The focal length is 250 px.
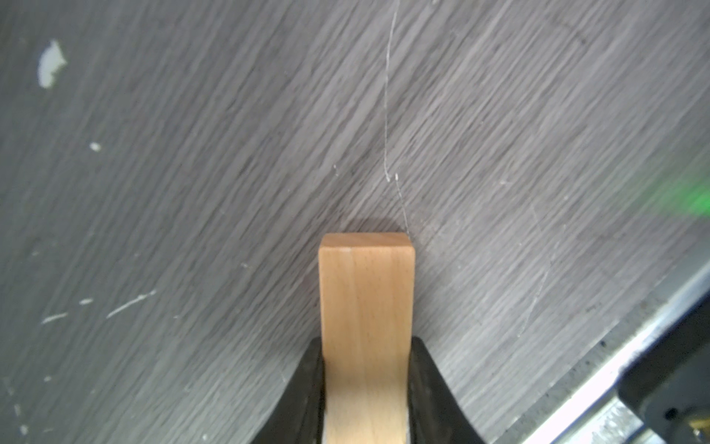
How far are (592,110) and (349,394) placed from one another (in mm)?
120

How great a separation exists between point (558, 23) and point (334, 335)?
0.114 metres

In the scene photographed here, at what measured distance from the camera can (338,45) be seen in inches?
2.91

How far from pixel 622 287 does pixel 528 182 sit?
6.2cm

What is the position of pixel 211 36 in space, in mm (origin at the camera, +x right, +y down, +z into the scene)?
(-43, -48, 71)

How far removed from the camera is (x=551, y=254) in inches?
3.72

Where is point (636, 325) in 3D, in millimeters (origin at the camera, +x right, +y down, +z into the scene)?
(116, 44, 104)

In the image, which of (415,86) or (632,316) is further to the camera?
(632,316)

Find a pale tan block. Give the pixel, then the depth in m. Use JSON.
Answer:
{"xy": [367, 292], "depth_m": 0.074}

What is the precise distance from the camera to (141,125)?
75 millimetres

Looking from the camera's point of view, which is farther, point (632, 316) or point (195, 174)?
point (632, 316)

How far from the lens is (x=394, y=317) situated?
0.248ft

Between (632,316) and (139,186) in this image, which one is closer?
(139,186)

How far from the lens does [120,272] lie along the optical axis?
84mm

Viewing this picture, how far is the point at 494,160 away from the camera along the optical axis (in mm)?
85

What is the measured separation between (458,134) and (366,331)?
6.6 centimetres

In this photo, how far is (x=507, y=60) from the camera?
7.8cm

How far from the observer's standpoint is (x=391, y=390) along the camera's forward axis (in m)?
0.080
